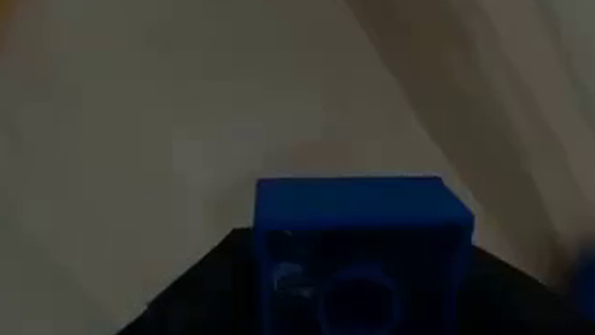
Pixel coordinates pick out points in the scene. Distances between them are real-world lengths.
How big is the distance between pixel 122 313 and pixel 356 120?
0.305 ft

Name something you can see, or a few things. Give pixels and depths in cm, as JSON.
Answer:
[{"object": "small blue brick", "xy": [362, 285], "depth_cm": 8.8}]

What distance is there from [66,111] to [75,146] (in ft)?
0.03

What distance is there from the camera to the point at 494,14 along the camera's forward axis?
0.17 m

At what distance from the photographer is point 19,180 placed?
6.64 inches

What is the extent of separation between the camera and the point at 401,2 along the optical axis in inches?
6.59

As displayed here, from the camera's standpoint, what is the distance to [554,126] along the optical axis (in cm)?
18.9

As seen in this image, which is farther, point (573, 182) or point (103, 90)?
point (573, 182)

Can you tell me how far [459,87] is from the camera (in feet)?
0.59

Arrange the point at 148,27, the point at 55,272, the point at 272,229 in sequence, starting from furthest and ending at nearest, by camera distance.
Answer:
the point at 55,272, the point at 148,27, the point at 272,229

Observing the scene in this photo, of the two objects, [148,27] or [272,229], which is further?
[148,27]

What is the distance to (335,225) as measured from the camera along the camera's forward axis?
0.08m

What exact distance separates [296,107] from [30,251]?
0.288 feet

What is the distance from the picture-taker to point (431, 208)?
8.8cm

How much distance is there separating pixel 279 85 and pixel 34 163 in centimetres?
7.1

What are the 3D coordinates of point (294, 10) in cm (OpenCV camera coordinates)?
(-0.1, -4.3, 16.4)

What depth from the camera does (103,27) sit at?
15.8 centimetres

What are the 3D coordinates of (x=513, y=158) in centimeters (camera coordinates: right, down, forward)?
(6.8, -0.3, 19.0)
